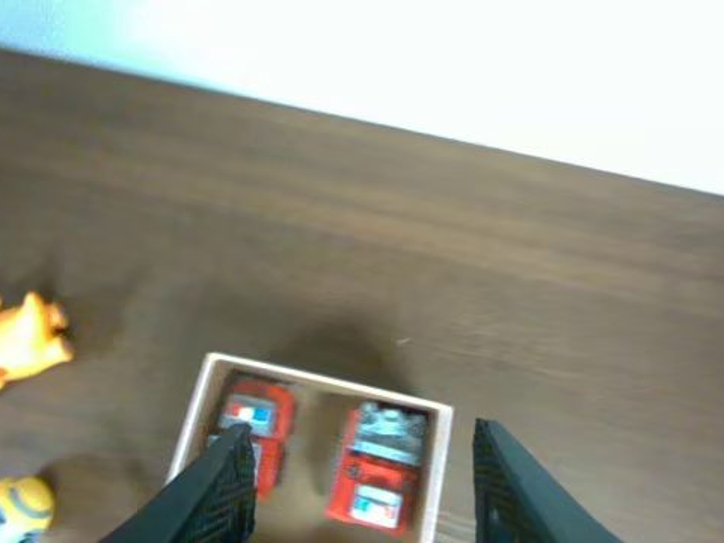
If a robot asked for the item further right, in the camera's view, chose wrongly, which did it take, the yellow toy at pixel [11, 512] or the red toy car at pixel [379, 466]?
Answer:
The yellow toy
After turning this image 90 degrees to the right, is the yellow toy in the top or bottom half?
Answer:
Top
